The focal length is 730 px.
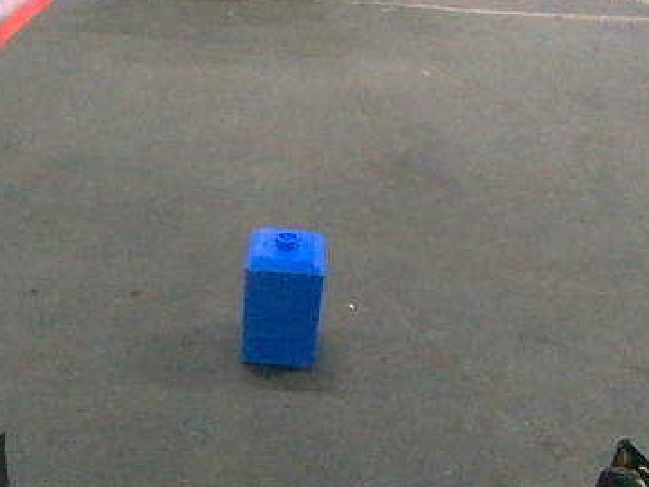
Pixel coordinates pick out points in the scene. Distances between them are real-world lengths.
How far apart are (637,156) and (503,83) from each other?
26.5 cm

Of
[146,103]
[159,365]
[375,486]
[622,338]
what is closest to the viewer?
[375,486]

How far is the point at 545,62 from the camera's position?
1178 mm

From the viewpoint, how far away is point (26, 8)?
126.7 centimetres

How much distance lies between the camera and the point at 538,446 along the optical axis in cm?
41.3

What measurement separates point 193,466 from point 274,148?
44.8 centimetres

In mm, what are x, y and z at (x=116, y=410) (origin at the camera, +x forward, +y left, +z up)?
(400, 118, -95)

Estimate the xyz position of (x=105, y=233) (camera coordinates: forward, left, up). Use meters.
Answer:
(0.575, 0.177, 0.008)

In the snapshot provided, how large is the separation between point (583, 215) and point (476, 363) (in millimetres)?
275

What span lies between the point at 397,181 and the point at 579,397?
318 mm

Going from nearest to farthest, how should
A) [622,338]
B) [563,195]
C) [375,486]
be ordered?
[375,486] < [622,338] < [563,195]

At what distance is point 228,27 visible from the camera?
1.226 m

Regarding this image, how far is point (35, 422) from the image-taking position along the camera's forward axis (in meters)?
0.384

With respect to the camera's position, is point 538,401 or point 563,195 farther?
point 563,195

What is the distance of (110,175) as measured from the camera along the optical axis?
0.672 metres

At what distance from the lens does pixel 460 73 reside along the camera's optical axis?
1085 mm

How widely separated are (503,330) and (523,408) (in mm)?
77

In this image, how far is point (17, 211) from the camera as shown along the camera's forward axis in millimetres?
594

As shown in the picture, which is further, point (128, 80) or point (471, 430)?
point (128, 80)

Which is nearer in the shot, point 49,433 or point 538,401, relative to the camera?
point 49,433

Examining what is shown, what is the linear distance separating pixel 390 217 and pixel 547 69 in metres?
0.616

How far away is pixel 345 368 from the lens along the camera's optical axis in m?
0.453

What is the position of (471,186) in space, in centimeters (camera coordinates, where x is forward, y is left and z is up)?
(72.1, -13.9, 5.4)
